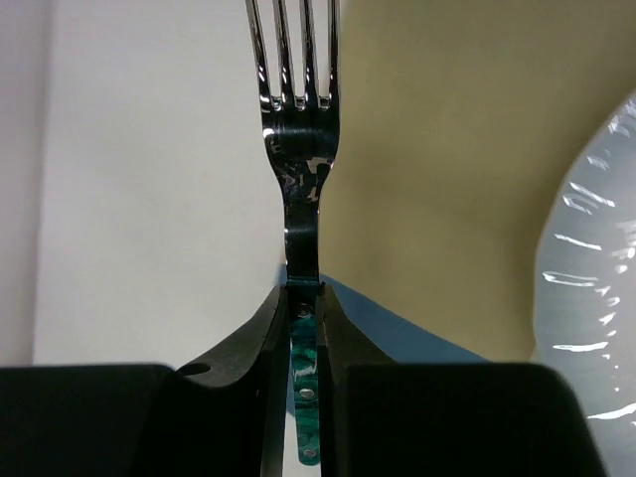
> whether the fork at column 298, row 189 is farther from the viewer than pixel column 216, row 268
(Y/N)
N
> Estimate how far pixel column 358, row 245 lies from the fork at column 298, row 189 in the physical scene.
13.4 cm
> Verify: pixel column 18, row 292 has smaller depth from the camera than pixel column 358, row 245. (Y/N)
N
